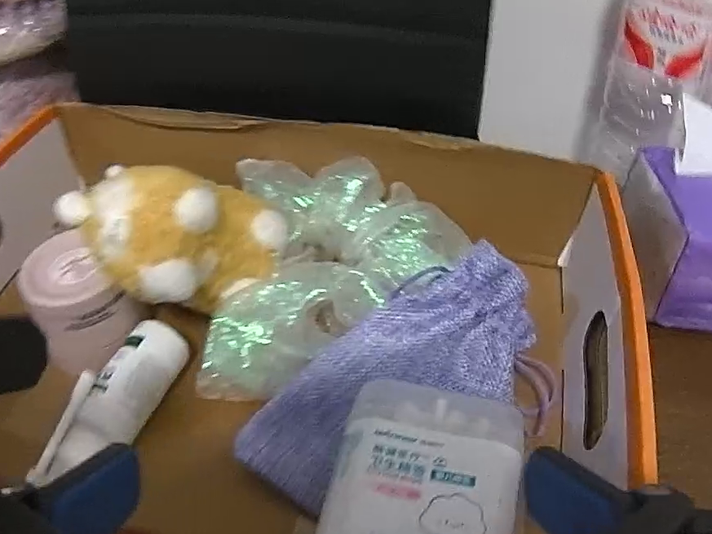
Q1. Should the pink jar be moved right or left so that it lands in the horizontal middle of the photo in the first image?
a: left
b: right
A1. b

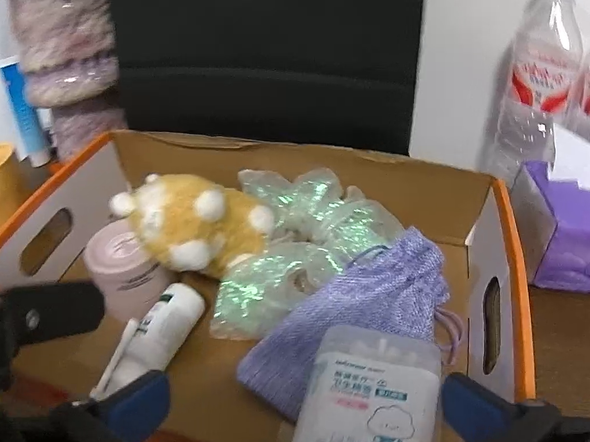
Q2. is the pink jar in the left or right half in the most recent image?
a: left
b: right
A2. a

